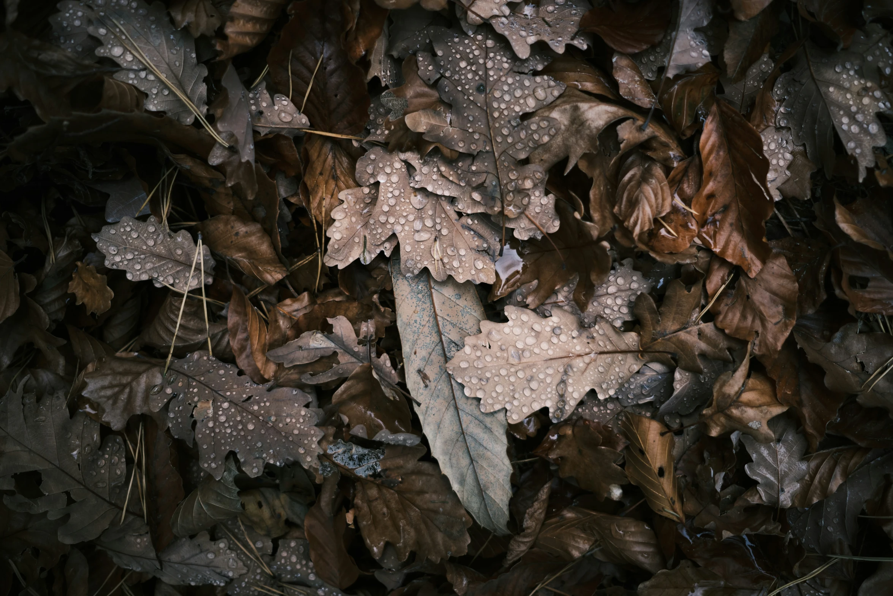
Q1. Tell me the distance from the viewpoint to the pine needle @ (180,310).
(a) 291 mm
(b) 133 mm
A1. (a) 291 mm

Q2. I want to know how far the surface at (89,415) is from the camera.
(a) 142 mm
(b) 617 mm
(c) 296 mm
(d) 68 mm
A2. (c) 296 mm

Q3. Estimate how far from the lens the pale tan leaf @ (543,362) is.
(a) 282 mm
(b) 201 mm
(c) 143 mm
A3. (a) 282 mm

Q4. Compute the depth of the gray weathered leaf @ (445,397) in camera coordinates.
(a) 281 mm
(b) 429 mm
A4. (a) 281 mm

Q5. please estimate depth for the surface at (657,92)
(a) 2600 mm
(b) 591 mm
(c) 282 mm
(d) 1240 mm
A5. (c) 282 mm

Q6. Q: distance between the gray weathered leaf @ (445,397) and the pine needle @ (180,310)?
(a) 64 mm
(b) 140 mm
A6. (b) 140 mm

